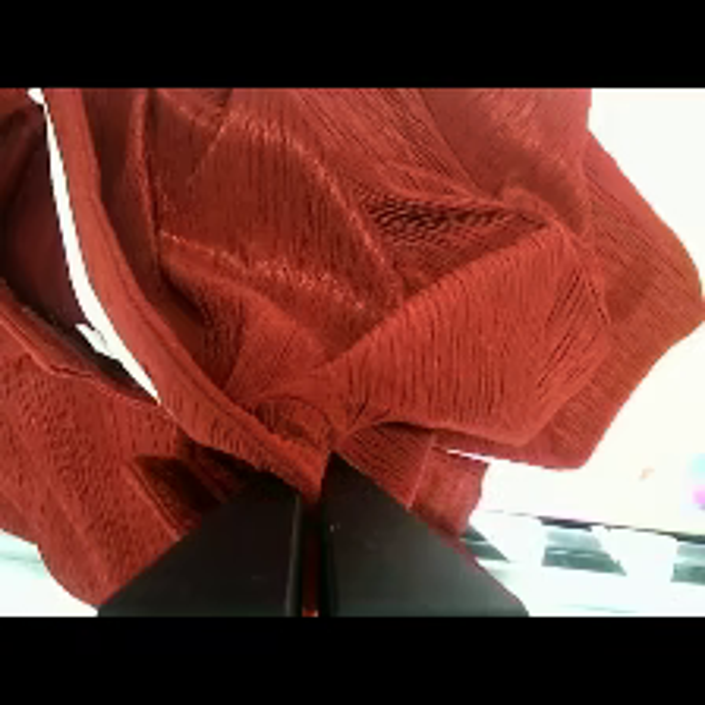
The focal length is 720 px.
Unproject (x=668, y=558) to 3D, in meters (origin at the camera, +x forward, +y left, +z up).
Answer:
(0.353, -0.177, -0.081)

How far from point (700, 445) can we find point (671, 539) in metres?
0.05

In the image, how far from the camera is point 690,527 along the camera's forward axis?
34.6 cm

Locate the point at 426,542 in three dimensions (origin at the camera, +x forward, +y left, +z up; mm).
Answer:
(169, -28, -36)

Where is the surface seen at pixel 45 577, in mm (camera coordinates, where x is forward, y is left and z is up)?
(429, 154, -111)

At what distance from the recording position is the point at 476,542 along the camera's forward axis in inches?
14.53

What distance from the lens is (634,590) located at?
1.183 ft

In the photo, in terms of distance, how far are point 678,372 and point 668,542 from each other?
87mm

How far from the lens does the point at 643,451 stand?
0.34 meters

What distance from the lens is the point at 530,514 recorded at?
0.36m

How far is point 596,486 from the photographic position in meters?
0.35

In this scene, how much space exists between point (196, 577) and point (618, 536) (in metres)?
0.27

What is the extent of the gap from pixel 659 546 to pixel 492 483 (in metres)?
0.09

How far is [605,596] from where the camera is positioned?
0.36m

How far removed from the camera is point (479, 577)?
0.15 meters

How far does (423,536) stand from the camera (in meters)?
0.17
